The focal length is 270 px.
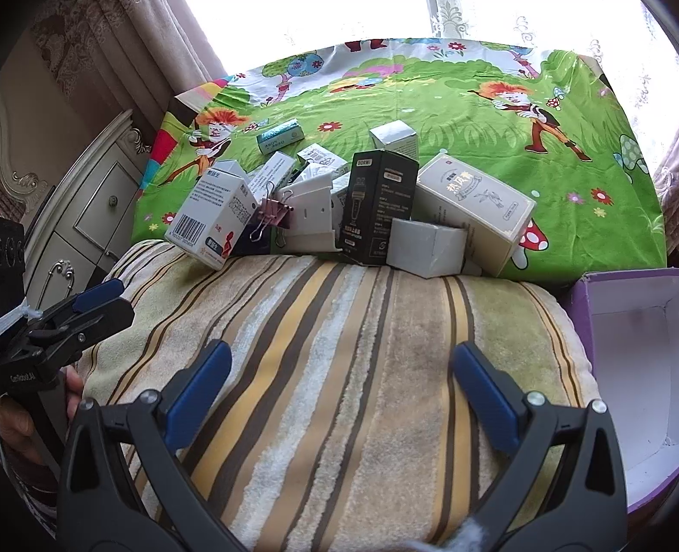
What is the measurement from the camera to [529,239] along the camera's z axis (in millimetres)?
196

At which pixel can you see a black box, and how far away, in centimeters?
[379, 207], 18.2 centimeters

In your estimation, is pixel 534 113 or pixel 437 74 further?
pixel 437 74

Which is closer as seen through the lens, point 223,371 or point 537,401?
point 537,401

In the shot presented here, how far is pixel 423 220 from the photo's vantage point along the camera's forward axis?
210 mm

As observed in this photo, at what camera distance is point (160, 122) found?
49.2 centimetres

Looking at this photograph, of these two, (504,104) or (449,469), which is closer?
(449,469)

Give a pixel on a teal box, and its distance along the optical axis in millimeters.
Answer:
[281,135], 352 millimeters

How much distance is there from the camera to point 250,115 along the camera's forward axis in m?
0.51

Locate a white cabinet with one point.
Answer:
(93, 211)

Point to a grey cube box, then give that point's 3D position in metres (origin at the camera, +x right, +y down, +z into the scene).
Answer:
(426, 250), at (0.057, -0.017, 0.166)

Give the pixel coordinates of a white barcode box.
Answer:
[211, 213]

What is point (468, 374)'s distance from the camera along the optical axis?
0.289 ft

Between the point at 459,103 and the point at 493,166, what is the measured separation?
17.5 centimetres

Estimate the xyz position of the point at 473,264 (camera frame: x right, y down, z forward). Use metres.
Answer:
(0.113, -0.009, 0.202)

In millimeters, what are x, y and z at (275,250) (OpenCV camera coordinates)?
(-59, -23, 236)

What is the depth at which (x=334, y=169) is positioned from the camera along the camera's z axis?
25.6 centimetres

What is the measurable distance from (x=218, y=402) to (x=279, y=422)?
0.098 ft

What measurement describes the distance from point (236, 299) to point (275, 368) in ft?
0.22

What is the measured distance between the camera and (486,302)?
0.450 ft

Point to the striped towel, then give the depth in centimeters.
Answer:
(338, 340), 11.9 centimeters

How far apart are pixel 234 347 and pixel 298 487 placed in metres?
0.08

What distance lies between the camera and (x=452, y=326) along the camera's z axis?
0.12 metres
